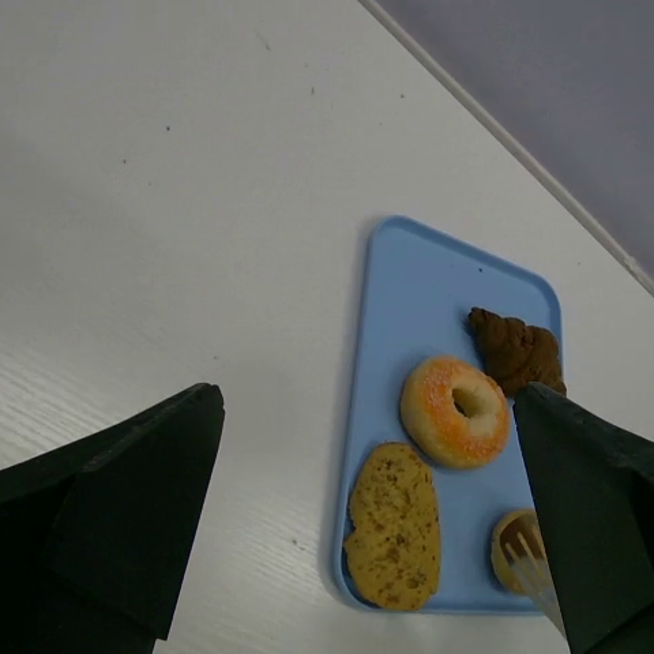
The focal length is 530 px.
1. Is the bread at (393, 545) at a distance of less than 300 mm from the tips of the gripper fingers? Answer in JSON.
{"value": true}
